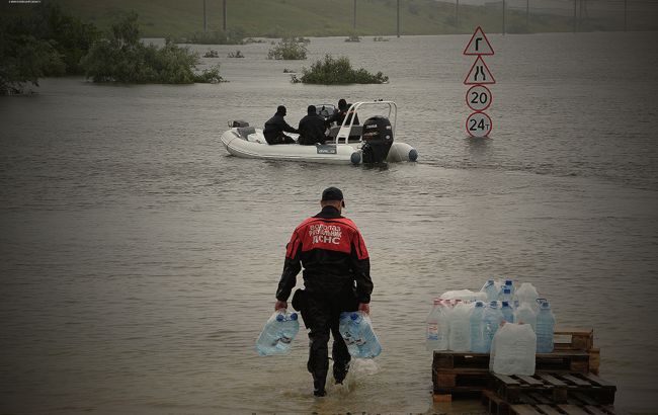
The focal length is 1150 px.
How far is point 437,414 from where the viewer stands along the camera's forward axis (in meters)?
9.25

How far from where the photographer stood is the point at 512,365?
9.15 m

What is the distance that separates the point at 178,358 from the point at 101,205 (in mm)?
11405

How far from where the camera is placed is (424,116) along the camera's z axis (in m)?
48.2

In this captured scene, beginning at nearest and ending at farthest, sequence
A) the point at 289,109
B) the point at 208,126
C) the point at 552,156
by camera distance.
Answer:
the point at 552,156 → the point at 208,126 → the point at 289,109

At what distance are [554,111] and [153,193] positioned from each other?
31.3m

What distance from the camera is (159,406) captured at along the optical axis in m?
9.67

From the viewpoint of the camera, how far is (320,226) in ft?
31.4

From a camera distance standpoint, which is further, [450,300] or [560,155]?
[560,155]

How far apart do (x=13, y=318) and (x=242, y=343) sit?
2948 millimetres

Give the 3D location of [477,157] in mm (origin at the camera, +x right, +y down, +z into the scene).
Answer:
(3993, -1349, 31031)

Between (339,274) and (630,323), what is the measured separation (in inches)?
171

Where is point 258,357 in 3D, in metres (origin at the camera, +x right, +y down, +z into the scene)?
(-0.68, 1.44, 11.08)

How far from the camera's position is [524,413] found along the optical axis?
329 inches

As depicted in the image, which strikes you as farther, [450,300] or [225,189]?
[225,189]

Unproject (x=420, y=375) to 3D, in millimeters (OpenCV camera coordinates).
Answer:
(832, 1521, 10461)

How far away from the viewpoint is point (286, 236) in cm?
1812

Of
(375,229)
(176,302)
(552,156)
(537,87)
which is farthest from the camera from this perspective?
(537,87)

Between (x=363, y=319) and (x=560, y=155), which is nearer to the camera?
(x=363, y=319)

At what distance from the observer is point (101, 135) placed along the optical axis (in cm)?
3944

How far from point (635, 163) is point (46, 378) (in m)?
21.7

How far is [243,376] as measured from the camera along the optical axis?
1049 centimetres

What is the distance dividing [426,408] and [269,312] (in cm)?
383
